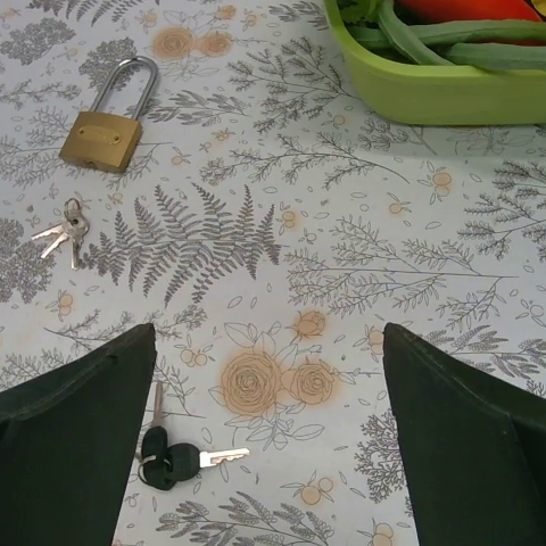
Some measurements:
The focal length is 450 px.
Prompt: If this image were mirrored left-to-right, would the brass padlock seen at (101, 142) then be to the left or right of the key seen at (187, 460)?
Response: right

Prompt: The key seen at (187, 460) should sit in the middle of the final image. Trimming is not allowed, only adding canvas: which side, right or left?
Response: left

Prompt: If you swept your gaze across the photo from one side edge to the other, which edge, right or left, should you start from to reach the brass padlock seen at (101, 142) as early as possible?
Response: left

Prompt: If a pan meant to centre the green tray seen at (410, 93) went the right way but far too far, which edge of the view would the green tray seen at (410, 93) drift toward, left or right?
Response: left

